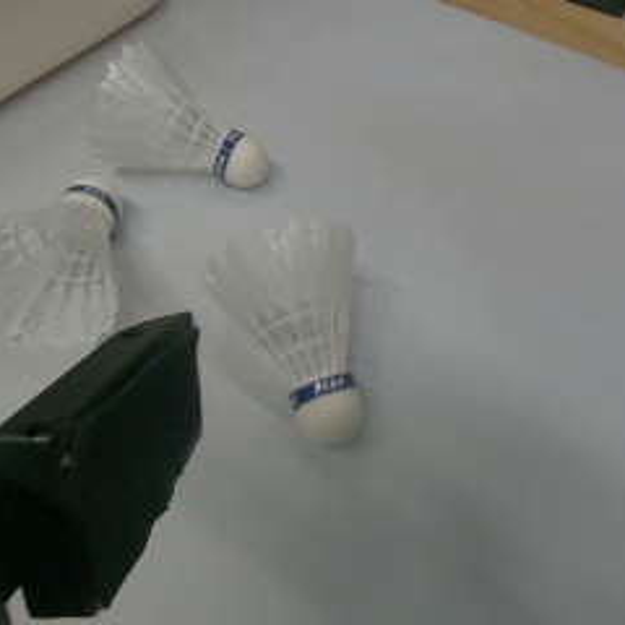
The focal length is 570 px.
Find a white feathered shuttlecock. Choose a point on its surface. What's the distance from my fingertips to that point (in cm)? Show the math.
Where the fingertips would meet: at (426, 344), depth ~ 11.2 cm
White feathered shuttlecock: at (27, 266), depth ~ 23.5 cm
Ahead = object depth - fingertip depth = 23.5 - 11.2 = 12.3 cm
Right of the fingertips ~ -15.7 cm
Down from the fingertips ~ -2.5 cm
Distance = sqrt(ahead**2 + right**2 + down**2) = sqrt(12.3**2 + (-15.7)**2 + (-2.5)**2) = 20.1 cm
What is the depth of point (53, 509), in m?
0.061
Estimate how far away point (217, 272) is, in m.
0.235
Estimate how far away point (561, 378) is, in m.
0.246
